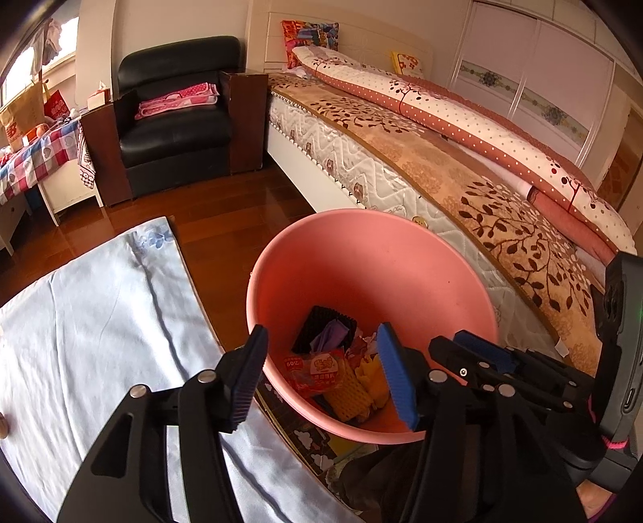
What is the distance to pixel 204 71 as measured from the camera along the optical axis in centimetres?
101.6

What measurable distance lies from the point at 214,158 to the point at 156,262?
1.06 meters

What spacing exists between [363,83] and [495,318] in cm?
98.8

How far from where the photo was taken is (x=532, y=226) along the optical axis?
1.218 ft

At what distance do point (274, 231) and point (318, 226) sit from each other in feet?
2.52

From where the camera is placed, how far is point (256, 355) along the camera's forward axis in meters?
0.10

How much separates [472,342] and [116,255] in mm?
340

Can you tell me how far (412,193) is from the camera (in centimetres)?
50.9

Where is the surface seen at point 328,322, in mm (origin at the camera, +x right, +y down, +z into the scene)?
(8, 83, 352)

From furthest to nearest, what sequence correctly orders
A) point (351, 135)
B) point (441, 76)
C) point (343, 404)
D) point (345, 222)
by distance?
point (441, 76), point (351, 135), point (343, 404), point (345, 222)

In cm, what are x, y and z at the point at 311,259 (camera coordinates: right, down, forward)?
(-1.2, -0.6, 27.0)

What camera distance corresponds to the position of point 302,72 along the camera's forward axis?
1.12 metres

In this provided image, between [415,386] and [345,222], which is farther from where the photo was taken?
[345,222]

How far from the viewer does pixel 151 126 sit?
0.80 m

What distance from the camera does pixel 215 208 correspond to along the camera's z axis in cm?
102.3

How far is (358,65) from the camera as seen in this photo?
3.708 feet

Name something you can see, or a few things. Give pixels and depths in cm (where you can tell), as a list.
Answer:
- bed (442, 160): 49.9 cm
- wooden floor (225, 208): 102.7 cm
- black ridged tray (308, 331): 35.2 cm
- pink plastic basin (374, 257): 29.9 cm
- light blue cloth (101, 322)
- black armchair (177, 116): 86.2 cm

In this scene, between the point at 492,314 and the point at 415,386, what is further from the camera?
the point at 492,314
